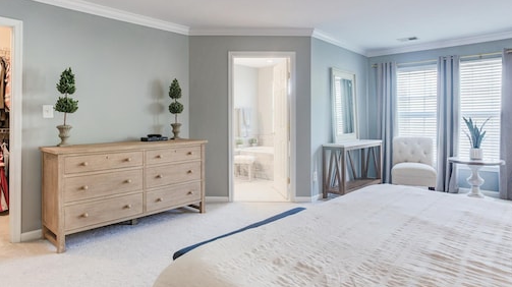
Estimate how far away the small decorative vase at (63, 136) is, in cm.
315.5
